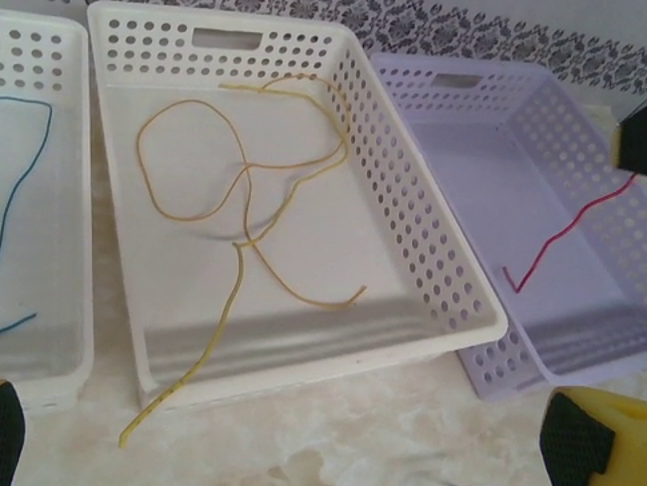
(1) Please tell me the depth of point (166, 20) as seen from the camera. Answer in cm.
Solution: 44.0 cm.
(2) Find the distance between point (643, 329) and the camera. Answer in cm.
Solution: 55.2 cm.
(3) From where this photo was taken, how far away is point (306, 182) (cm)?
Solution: 49.4 cm.
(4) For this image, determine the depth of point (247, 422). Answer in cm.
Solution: 35.8 cm.
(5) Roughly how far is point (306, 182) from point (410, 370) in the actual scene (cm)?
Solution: 19.1 cm.
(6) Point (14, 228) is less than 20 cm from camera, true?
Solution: No.
